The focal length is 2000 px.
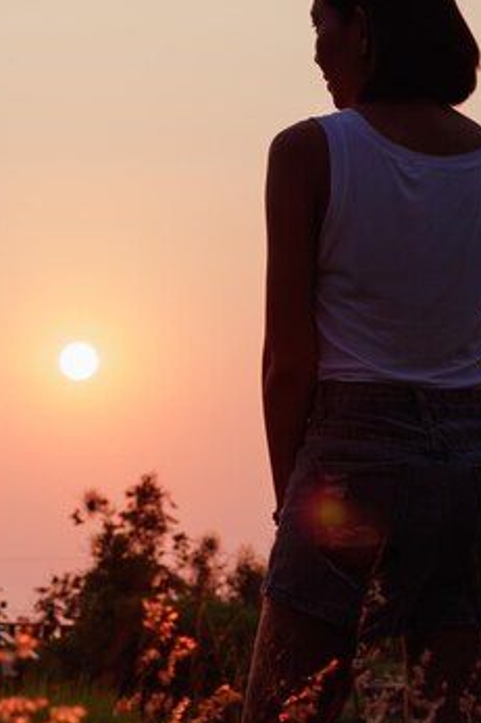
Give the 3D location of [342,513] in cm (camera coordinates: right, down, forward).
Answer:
(17, 25, 330)

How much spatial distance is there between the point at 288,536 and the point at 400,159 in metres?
0.66

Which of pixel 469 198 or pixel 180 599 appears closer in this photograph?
pixel 469 198

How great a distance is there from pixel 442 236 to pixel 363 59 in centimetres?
37

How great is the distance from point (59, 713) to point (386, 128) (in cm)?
166

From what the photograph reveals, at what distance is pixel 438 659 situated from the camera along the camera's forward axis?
3.35 metres

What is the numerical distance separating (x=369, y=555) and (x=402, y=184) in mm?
626

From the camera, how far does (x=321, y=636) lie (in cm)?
329

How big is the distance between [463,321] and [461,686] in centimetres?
62

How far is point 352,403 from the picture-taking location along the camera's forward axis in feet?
10.9

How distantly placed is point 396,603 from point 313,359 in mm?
429

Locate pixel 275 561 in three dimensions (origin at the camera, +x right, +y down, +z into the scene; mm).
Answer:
(59, 334, 3331)

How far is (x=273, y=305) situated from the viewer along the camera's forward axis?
334cm

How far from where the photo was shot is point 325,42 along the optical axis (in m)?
3.59

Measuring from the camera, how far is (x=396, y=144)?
3420 millimetres

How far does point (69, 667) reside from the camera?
15394mm

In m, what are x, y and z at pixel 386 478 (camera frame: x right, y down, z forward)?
(0.24, 0.19, 3.27)

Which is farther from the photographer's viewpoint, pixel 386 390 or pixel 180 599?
pixel 180 599

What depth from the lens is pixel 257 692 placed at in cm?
327

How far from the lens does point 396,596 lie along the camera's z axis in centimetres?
330
